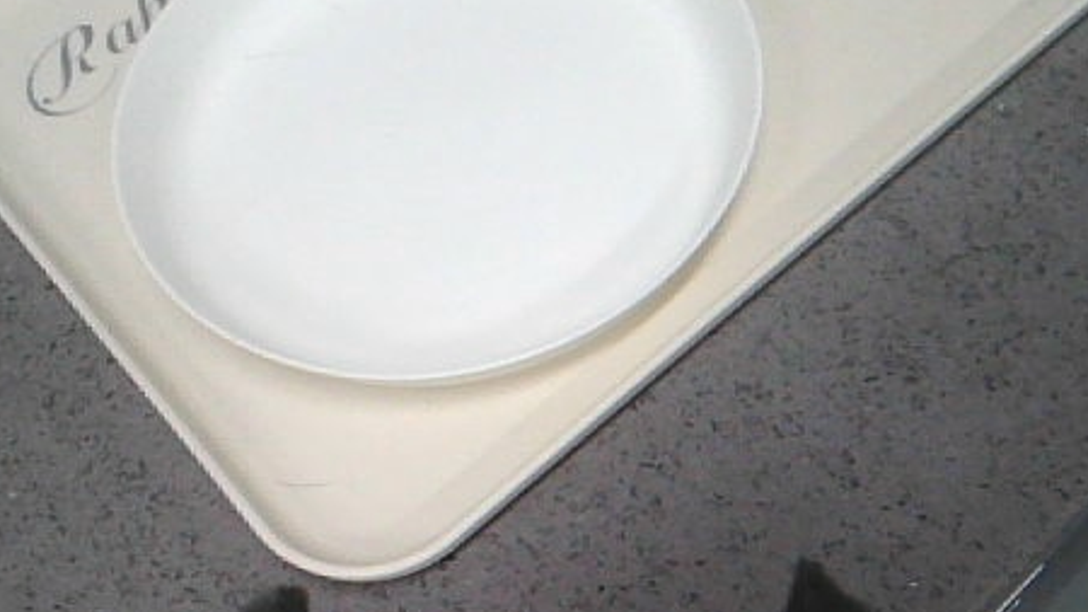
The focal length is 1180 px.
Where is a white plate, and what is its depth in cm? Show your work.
Location: (438, 122)
Edges: (117, 128), (755, 128)
Size in pixels = 755 - 117 = 638 px
Real size ≈ 18.0 cm
Depth = focal length × real size / size in pixels = 1180 × 18.0 / 638 = 33.3 cm
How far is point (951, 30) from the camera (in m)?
0.347
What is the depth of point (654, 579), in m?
0.284
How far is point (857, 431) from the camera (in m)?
0.296
